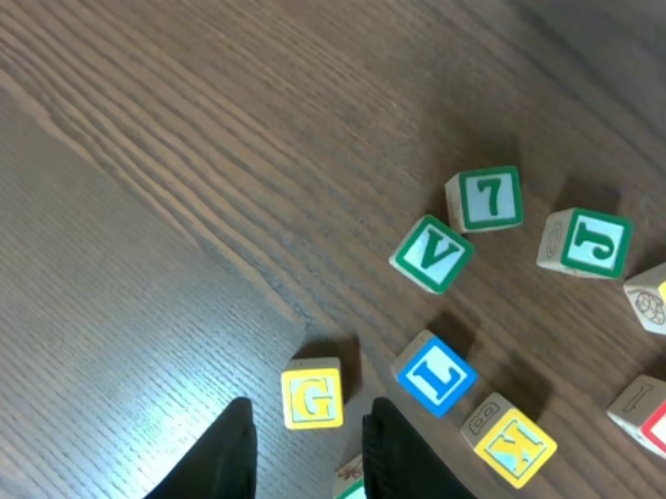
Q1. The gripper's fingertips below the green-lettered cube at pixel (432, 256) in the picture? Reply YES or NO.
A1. YES.

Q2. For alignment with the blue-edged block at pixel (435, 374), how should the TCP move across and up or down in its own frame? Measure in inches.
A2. Aligning the claw with the blue-edged block at pixel (435, 374) in the gripper's frame takes 2.6 in to the right and 3.3 in down.

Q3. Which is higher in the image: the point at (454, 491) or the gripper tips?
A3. The gripper tips are higher in the image.

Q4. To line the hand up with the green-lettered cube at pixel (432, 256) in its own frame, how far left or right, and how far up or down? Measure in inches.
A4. You'd move 2.5 in to the right and 1.2 in down.

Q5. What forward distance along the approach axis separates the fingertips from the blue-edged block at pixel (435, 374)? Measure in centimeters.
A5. Around 11.5 cm to go.

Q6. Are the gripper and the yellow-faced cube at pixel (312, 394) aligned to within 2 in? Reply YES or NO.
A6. NO.

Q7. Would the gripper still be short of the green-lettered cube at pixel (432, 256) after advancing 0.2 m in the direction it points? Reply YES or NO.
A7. NO.

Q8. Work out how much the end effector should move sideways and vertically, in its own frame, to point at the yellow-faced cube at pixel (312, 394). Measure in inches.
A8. To line the gripper up with the yellow-faced cube at pixel (312, 394) in its own frame, it should move 0.2 in to the right and 3.8 in down.

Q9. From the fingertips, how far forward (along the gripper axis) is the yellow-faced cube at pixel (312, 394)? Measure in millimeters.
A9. Close to 114 mm.

